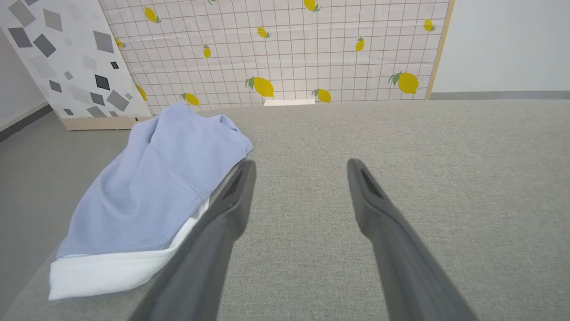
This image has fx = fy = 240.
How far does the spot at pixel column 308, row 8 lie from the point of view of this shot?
The spot at pixel column 308, row 8 sits about 30 inches away.

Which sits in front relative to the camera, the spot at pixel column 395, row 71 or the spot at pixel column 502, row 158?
It looks like the spot at pixel column 502, row 158 is nearer.

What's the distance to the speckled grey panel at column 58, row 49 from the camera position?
I'd say 37 inches.

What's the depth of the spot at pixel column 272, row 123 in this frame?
Approximately 17 inches.

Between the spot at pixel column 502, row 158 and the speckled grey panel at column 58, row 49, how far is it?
Close to 59 inches.

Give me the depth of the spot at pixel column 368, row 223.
It's about 3 inches away.

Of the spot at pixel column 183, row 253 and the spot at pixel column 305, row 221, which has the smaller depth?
The spot at pixel column 183, row 253 is closest.

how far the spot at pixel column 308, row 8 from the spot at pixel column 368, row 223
Just about 35 inches.

